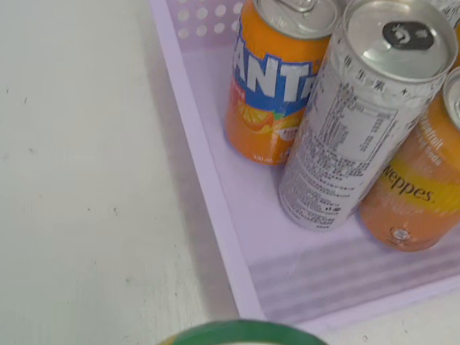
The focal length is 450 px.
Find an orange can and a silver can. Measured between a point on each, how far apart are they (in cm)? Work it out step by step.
Orange can: pixel (294, 9), depth ≈ 25.5 cm
Silver can: pixel (389, 58), depth ≈ 21.0 cm
Offset across the image ≈ 5.4 cm
Depth offset = 25.5 - 21.0 = 4.5 cm
Distance = √(offset across the image² + depth offset²) = √(5.4² + 4.5²) = 7.0 cm
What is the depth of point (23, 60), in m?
0.366
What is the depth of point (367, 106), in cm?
22.1
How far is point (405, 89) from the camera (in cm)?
21.0
